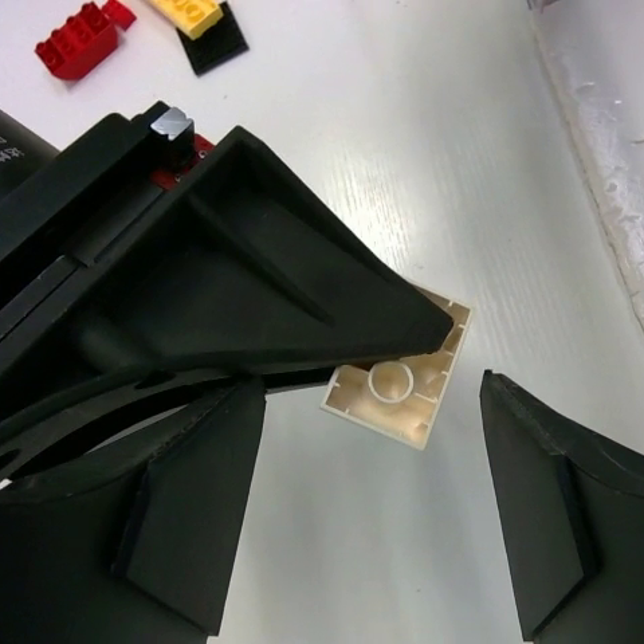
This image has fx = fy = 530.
- in the image, relative to the tan lego at <392, 392>, is the red lego at <82, 38> left or right? Return JSON.
- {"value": "left"}
- For the red lego at <82, 38> to reach the tan lego at <392, 392>, which vertical direction in the image does it need to move? Return JSON.
- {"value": "down"}
- Seen from the camera, does the red lego at <82, 38> have to move closer or farther to get over to the tan lego at <392, 392>? Return JSON.
- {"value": "closer"}
